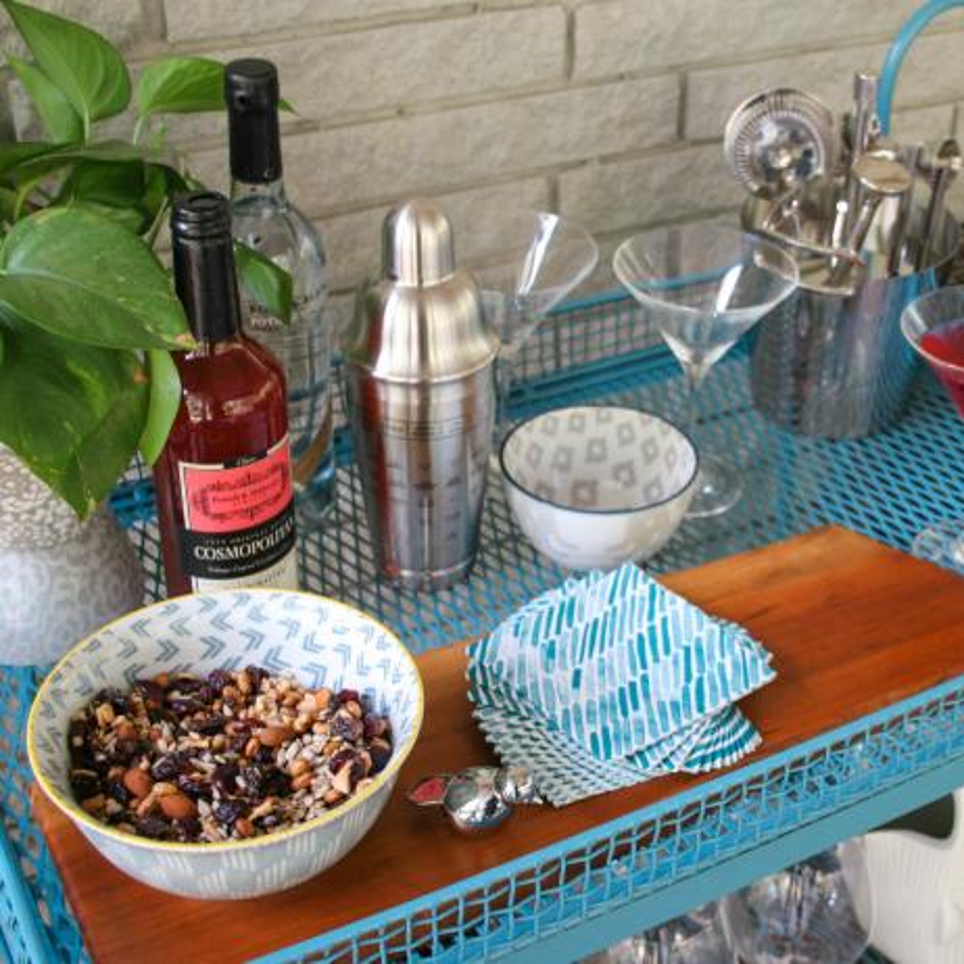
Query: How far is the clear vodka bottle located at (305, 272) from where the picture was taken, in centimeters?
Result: Approximately 137.0 cm.
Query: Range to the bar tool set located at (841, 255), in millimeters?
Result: Approximately 1488 mm.
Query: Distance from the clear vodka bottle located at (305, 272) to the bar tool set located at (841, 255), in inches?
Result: Approximately 13.1 in.
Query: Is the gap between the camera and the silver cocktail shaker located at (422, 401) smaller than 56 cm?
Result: Nope.
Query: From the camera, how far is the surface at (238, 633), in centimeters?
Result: Approximately 123.0 cm.
